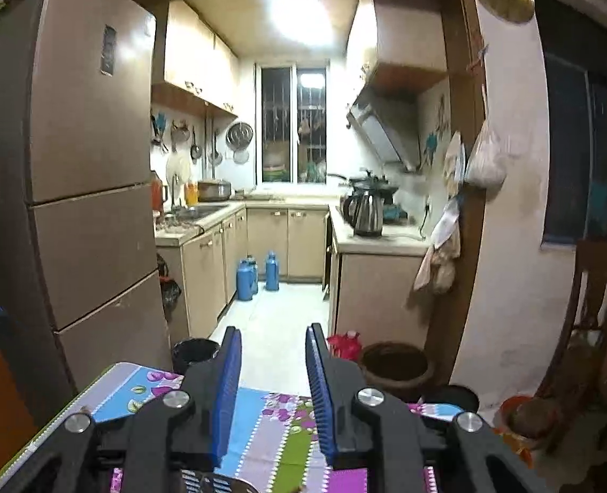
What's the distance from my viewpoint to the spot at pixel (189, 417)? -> roughly 6.5 cm
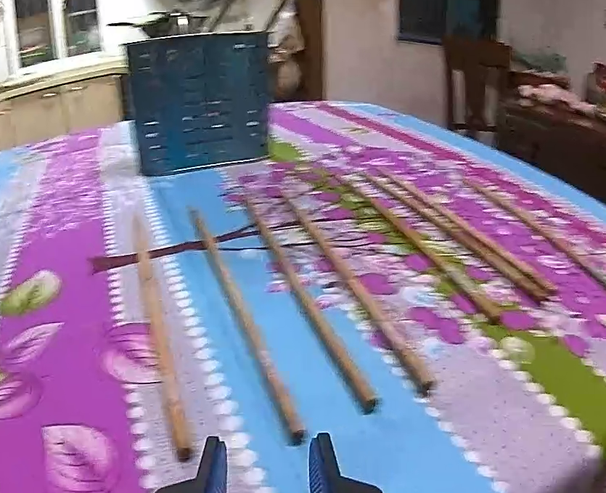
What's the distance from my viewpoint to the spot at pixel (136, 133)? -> roughly 43.1 cm
